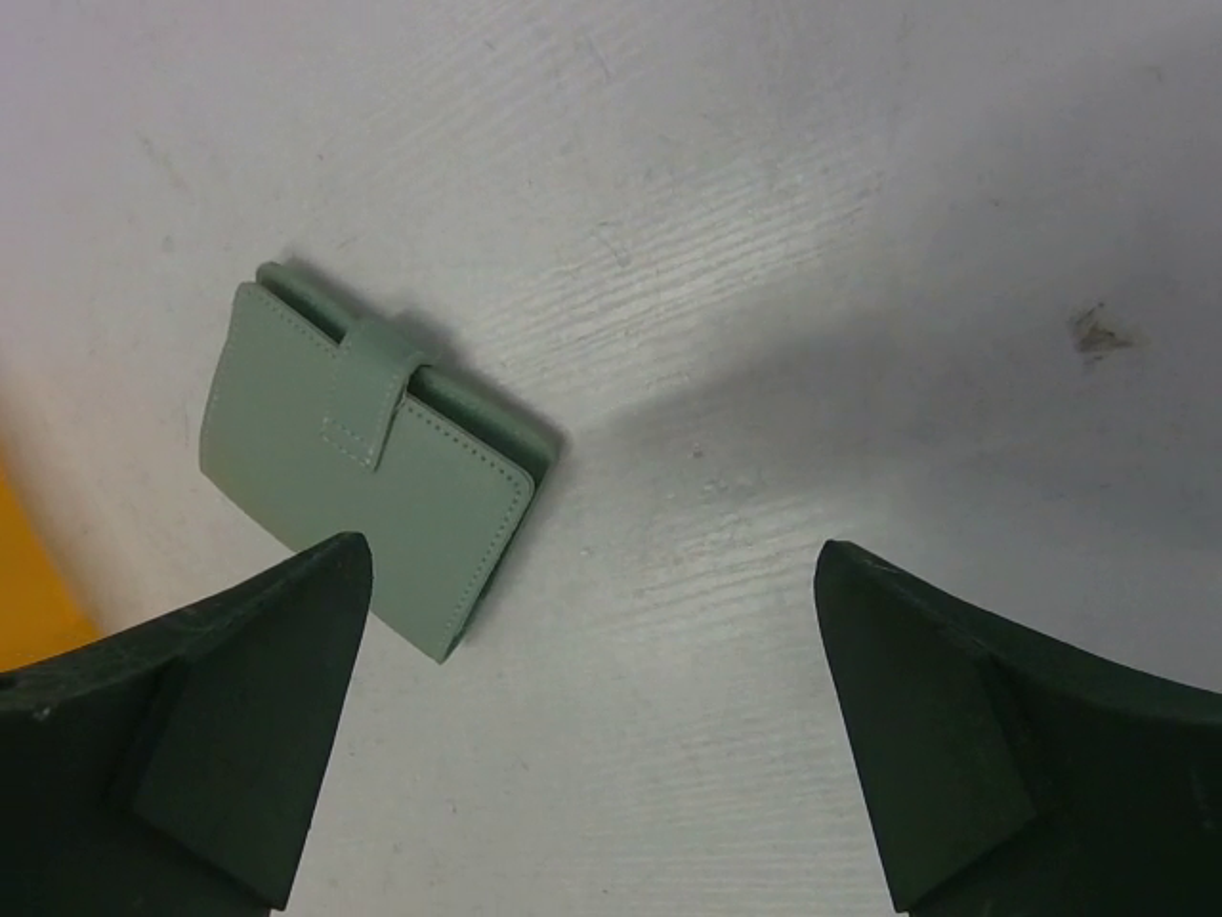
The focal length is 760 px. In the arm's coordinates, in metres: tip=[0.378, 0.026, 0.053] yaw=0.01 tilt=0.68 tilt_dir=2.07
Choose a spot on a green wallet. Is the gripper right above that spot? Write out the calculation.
Green wallet: pixel (337, 428)
Where the gripper would land: (666, 477)
Offset right in the image ≈ -0.091 m
Offset up in the image ≈ 0.009 m
Image right, in the arm's axes = (cos(yaw), sin(yaw)) = (cos(0.01), sin(0.01)) = (1.000, 0.010)
Image up, in the arm's axes = (-sin(yaw), cos(yaw)) = (-0.010, 1.000)
Move = offset right × image right + offset up × image up = -0.091 × (1.000, 0.010) + 0.009 × (-0.010, 1.000) = (-0.091, 0.008) m
Goal = tip + move = (0.378, 0.026) + (-0.091, 0.008) = (0.287, 0.034) m
Distance to move = √((-0.091)² + 0.008²) = 0.091 m
Lined up (within 0.02 m)? 0.091 ≥ 0.02, so no
